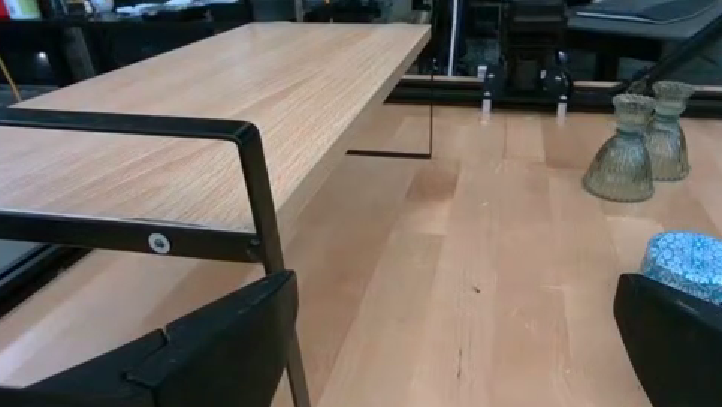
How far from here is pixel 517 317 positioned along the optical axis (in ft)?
1.070

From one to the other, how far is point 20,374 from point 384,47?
13.96 inches

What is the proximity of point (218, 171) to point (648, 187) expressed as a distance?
0.443 m

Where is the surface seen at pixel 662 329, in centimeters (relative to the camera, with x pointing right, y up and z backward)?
(5.6, -2.3, -8.4)

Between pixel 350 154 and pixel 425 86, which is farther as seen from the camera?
pixel 425 86

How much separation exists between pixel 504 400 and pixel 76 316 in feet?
0.983

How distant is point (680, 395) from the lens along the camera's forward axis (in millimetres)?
79

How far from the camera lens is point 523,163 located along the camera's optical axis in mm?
545

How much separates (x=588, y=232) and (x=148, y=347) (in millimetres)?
412

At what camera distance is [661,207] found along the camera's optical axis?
0.440 metres

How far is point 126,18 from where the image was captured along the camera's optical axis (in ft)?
7.547

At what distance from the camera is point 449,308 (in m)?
0.339

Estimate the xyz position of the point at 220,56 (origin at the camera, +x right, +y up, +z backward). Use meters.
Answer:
(-0.115, 0.122, -0.415)

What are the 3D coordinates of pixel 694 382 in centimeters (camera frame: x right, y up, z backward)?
(5.6, -3.0, -7.5)

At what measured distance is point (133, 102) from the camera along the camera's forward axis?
0.991ft

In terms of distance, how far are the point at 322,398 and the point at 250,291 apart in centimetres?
20.9

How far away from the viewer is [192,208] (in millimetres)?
155

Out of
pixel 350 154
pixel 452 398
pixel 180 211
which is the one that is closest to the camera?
pixel 180 211

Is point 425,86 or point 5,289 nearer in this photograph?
point 5,289

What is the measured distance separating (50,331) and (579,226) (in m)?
0.421

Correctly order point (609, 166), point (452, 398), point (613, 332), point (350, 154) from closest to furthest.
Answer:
point (452, 398), point (613, 332), point (609, 166), point (350, 154)

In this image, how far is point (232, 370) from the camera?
0.261 feet
